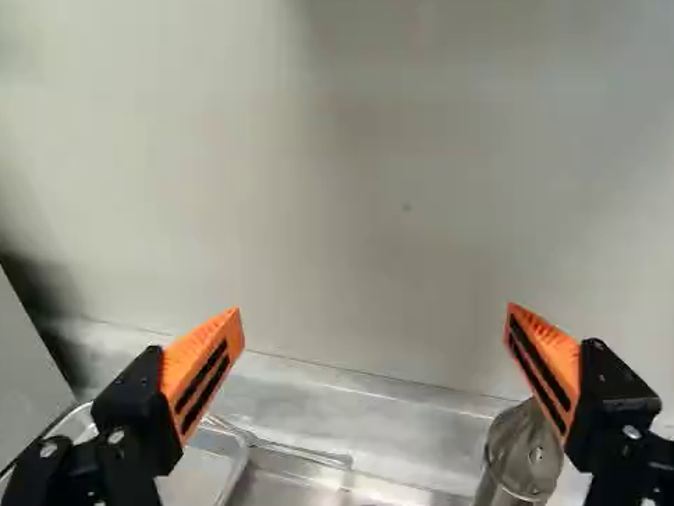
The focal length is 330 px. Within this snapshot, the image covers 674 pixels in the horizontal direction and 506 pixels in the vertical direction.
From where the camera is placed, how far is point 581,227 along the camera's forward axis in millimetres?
236

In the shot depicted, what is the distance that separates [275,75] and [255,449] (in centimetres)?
39.9

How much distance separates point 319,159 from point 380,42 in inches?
3.79

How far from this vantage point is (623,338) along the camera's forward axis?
27.0 cm

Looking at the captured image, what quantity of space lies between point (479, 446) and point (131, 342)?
1.398 feet

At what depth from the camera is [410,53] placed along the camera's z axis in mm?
216

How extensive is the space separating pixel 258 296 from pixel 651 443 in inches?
12.89

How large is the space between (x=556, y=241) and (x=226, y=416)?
1.362ft

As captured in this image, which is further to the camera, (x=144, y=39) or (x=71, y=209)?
(x=71, y=209)

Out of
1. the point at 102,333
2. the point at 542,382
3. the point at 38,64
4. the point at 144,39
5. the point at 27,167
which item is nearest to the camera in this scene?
the point at 542,382

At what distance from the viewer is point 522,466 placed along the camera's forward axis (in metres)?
0.207

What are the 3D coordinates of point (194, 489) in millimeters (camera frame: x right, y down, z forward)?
(-149, 250, 379)

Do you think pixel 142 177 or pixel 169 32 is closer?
pixel 169 32

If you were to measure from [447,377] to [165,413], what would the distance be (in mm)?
296

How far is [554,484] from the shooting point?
207mm

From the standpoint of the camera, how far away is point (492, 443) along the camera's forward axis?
225 millimetres

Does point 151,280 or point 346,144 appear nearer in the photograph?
point 346,144

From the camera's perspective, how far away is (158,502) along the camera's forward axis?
9.6 cm

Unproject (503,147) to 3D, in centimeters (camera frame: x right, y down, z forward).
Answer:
(12.0, -7.6, 22.6)

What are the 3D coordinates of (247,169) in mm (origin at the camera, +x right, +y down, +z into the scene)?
(-77, -73, 297)

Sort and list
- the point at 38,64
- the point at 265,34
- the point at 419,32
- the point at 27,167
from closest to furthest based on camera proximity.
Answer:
the point at 419,32 < the point at 265,34 < the point at 38,64 < the point at 27,167

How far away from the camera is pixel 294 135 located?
26.9 cm

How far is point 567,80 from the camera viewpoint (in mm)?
195
